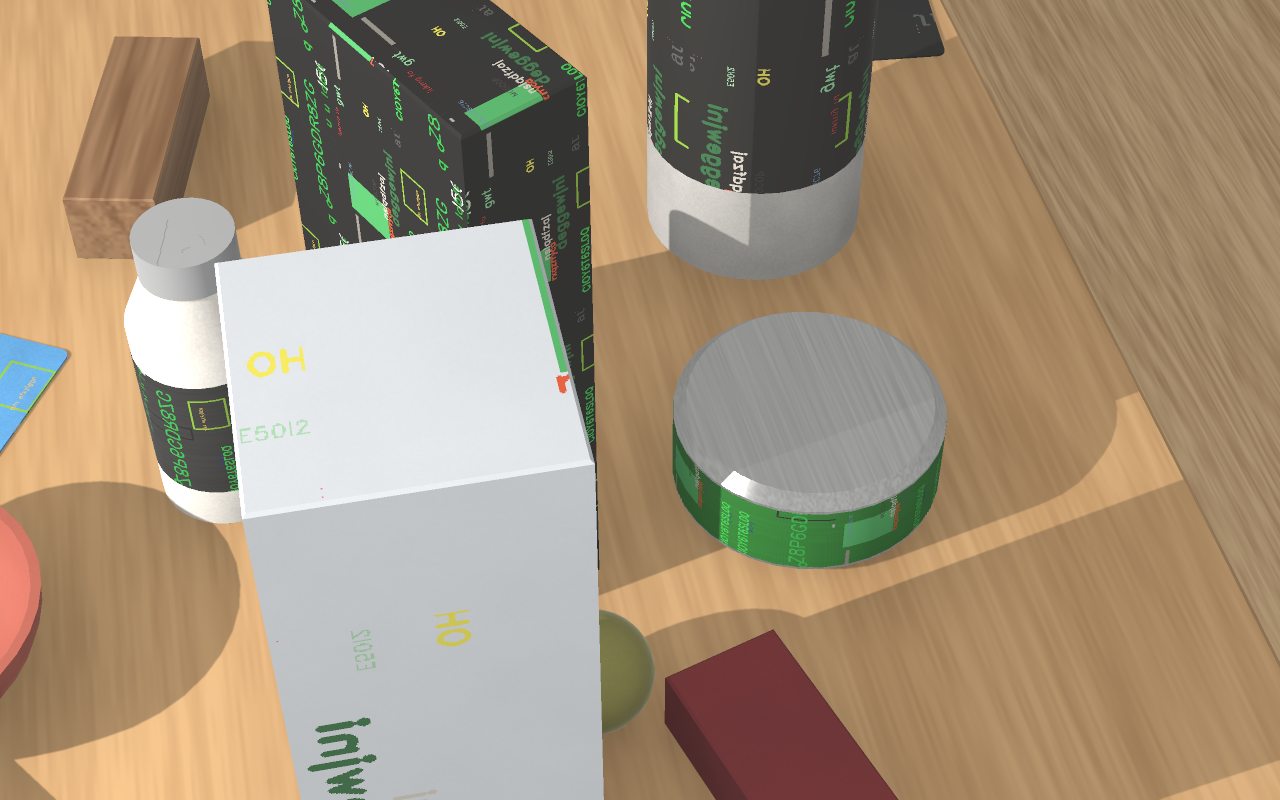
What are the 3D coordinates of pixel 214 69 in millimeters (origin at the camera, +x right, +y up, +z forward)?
(-164, 127, 846)

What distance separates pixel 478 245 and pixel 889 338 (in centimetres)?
25.1

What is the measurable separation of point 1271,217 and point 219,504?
121.1 centimetres

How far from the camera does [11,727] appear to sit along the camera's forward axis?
63.8 centimetres

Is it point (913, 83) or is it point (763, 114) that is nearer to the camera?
point (763, 114)

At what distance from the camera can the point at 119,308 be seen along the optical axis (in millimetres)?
757

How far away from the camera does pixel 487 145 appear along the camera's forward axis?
1.730 ft

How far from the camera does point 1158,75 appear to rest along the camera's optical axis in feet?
5.999

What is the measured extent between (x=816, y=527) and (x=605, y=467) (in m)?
0.082

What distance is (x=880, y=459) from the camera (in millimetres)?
661

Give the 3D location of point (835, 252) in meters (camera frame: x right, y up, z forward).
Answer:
(0.069, 0.052, 0.773)

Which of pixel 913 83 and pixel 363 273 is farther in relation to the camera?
pixel 913 83

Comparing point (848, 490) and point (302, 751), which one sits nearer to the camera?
point (302, 751)

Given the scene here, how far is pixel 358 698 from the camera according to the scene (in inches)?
18.54

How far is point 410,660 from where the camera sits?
0.465 meters

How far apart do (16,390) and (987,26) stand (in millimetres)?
1291

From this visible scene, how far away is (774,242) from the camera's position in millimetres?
753
